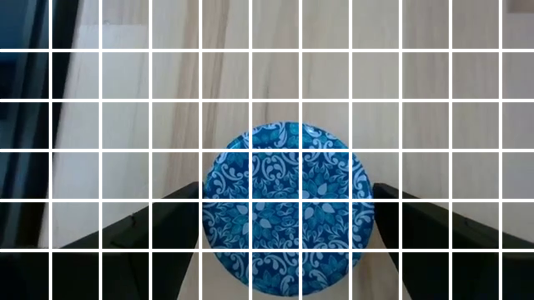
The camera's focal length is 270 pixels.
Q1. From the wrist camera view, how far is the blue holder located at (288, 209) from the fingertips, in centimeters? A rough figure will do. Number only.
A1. 2

